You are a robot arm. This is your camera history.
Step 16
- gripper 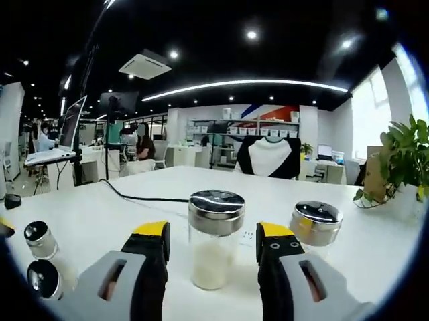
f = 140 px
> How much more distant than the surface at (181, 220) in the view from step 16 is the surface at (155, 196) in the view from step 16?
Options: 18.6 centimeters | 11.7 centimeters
11.7 centimeters
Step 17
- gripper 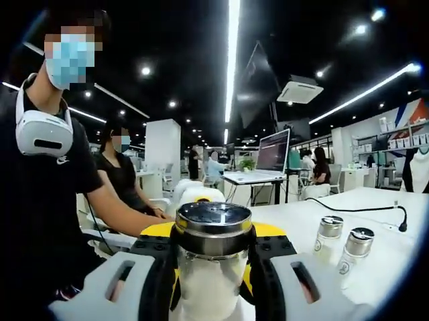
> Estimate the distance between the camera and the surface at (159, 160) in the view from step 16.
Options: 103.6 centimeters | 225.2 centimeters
225.2 centimeters
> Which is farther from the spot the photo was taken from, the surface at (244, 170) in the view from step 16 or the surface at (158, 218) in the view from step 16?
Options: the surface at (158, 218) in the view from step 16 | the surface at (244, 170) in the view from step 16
the surface at (244, 170) in the view from step 16
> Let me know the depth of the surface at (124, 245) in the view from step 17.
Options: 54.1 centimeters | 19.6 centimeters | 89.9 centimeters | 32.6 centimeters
32.6 centimeters
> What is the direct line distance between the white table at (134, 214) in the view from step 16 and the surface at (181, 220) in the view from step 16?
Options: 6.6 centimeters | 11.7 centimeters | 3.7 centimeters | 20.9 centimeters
11.7 centimeters
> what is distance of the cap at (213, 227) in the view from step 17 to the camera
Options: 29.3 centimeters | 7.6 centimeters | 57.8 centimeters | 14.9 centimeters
7.6 centimeters
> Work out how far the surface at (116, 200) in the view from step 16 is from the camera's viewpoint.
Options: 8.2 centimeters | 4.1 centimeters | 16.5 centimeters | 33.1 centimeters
33.1 centimeters
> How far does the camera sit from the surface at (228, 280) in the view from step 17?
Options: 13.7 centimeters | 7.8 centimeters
7.8 centimeters
